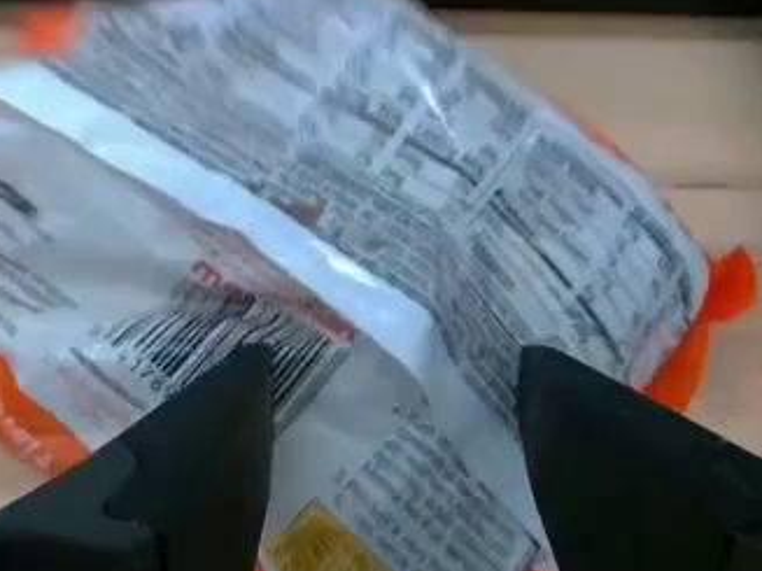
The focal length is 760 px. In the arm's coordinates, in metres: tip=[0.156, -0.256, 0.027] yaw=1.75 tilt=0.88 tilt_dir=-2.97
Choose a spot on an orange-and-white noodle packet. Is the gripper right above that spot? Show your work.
Orange-and-white noodle packet: at (297, 269)
Where the gripper would land: (397, 394)
Error right in the image ~ -0.015 m
Error up in the image ~ 0.017 m
Image right, in the arm's axes = (cos(yaw), sin(yaw)) = (cos(1.75), sin(1.75)) = (-0.178, 0.984)
Image up, in the arm's axes = (-sin(yaw), cos(yaw)) = (-0.984, -0.178)
Move = error right * image right + error up * image up = -0.015 * (-0.178, 0.984) + 0.017 * (-0.984, -0.178) = (-0.014, -0.018) m
New position = tip + move = (0.156, -0.256) + (-0.014, -0.018) = (0.142, -0.274) m
Distance to move = sqrt((-0.014)**2 + (-0.018)**2) = 0.023 m
Lined up (within 0.02 m)? 0.023 >= 0.02, so no
